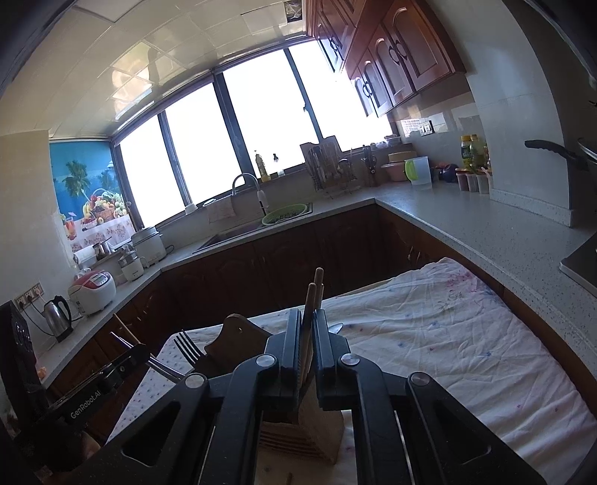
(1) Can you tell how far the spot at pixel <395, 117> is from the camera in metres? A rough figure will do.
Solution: 1.6
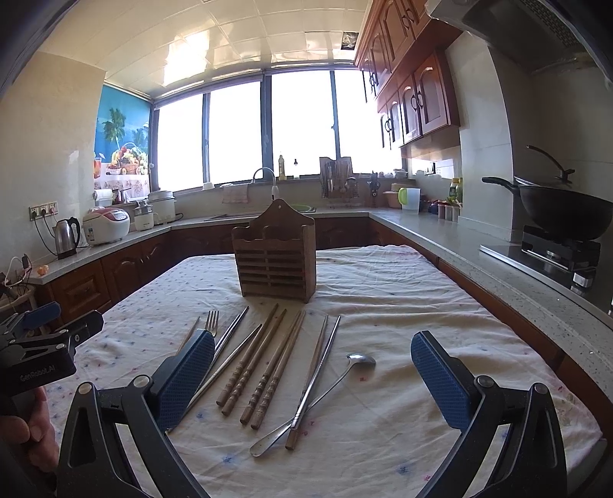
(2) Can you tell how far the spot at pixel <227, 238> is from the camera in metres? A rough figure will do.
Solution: 1.5
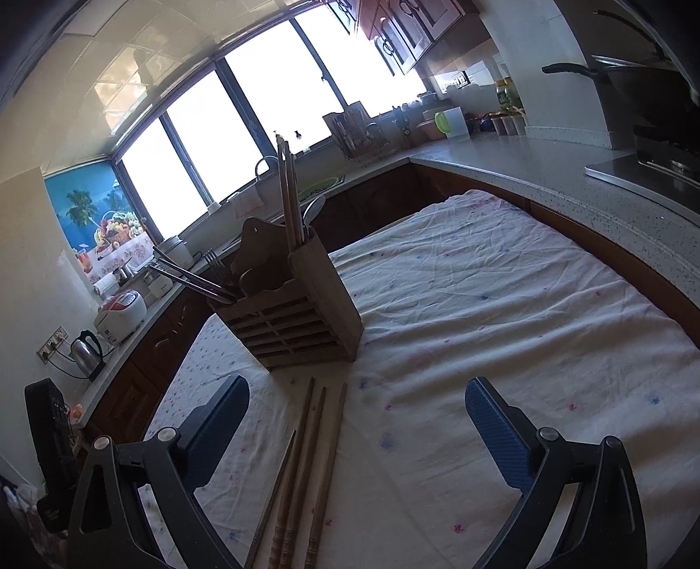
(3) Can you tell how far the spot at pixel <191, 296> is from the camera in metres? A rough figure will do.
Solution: 1.4
